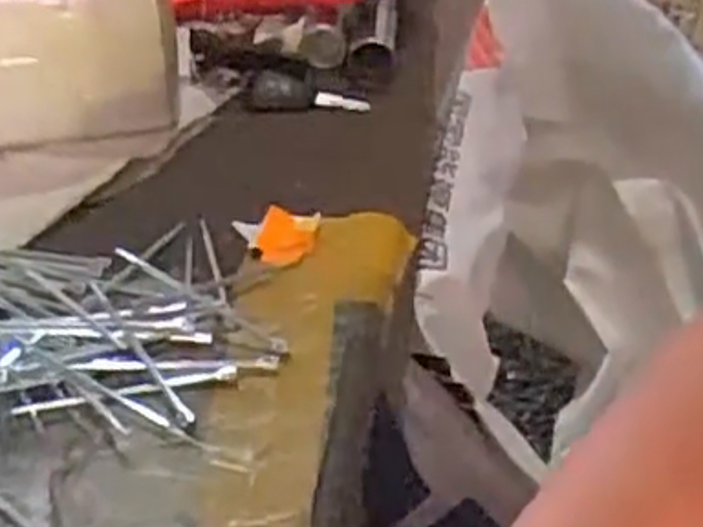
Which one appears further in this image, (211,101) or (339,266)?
(211,101)

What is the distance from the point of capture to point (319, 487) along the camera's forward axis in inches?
16.54

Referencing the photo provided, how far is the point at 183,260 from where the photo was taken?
0.531 metres

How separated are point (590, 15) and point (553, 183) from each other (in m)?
0.150

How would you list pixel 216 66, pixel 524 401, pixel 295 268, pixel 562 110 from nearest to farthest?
pixel 295 268 < pixel 216 66 < pixel 562 110 < pixel 524 401

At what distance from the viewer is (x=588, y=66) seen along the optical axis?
85.9 centimetres

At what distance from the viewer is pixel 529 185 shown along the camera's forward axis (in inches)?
36.61

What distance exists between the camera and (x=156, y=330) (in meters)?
0.481

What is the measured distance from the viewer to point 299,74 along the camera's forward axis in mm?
683

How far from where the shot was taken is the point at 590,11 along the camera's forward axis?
0.833 metres

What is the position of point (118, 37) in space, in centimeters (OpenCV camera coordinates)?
(-12.4, -12.1, 59.2)

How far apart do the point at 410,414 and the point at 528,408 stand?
1.293 feet

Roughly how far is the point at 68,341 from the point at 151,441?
67 mm

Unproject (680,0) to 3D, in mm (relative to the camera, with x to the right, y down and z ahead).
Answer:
(657, -526, 2260)

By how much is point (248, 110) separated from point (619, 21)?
12.75 inches

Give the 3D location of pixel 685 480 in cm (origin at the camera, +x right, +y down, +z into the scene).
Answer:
(9.8, 6.3, 33.6)

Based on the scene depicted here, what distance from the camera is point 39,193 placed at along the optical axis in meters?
0.584

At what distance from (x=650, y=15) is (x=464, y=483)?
36.0 centimetres

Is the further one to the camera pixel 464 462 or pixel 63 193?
pixel 464 462

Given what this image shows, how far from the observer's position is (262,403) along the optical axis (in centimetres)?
45.3

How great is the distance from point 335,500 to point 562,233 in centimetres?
55.7

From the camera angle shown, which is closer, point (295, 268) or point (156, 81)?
point (295, 268)

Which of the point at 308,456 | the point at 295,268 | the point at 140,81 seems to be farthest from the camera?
the point at 140,81
